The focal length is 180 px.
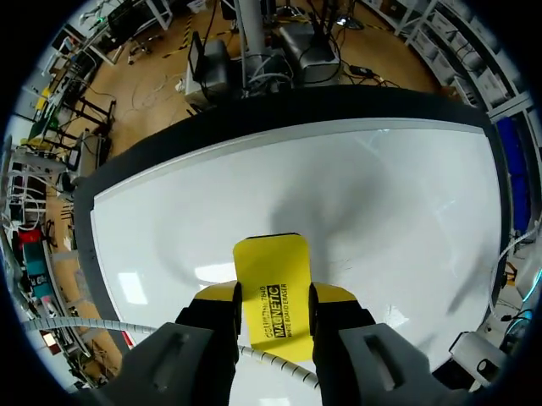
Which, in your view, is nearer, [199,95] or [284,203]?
[284,203]

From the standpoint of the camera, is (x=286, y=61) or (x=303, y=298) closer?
(x=303, y=298)

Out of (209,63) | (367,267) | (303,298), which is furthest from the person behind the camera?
(209,63)

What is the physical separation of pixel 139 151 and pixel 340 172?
26.7 cm

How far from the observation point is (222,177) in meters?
0.183

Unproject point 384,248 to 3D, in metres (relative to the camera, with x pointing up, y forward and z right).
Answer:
(-0.047, 0.173, 0.124)

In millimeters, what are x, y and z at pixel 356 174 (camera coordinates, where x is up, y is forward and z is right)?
(35, 177, 87)

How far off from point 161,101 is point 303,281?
5.113ft

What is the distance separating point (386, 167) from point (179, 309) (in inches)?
12.29

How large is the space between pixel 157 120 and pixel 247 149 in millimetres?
1311

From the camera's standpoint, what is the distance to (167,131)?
192 mm

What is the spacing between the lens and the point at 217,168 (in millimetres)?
183

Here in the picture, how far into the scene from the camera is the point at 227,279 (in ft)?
0.590

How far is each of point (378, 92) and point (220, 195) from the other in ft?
0.825

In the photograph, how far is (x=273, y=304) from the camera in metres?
0.097

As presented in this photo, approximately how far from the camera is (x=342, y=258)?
175mm

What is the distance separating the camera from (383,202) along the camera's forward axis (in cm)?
17.4

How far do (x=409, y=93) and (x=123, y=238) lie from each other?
495mm

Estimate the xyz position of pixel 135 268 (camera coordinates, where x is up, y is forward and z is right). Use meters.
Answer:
(-0.088, 0.186, -0.199)

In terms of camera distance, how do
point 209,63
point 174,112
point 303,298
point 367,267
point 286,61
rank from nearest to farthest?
1. point 303,298
2. point 367,267
3. point 209,63
4. point 286,61
5. point 174,112

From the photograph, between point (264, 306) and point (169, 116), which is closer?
point (264, 306)

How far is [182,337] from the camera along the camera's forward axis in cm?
4.6

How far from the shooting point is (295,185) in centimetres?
17.9
